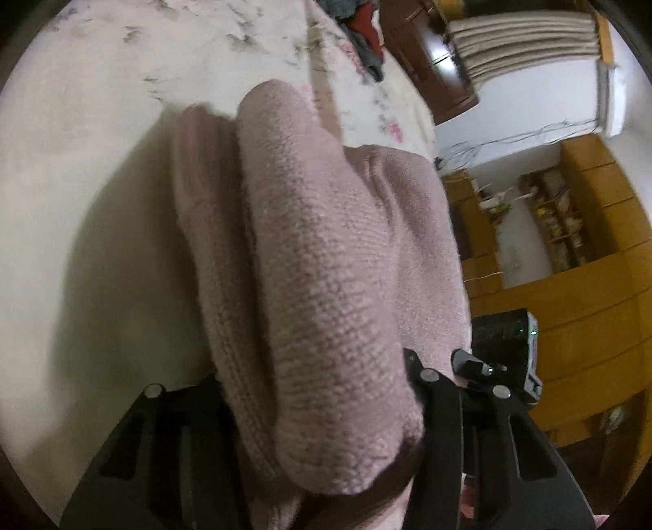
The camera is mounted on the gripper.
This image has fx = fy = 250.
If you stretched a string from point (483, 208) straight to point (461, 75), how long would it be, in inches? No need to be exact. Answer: Point (483, 208) and point (461, 75) are 46 inches apart.
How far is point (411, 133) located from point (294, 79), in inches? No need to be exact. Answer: As the crow flies, point (411, 133) to point (294, 79) is 29 inches.
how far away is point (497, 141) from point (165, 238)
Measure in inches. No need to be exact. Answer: Straight-line distance, point (165, 238) to point (497, 141): 97 inches.
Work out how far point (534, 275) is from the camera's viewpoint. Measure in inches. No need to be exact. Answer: Along the camera's viewing axis, point (534, 275) is 67 inches out.
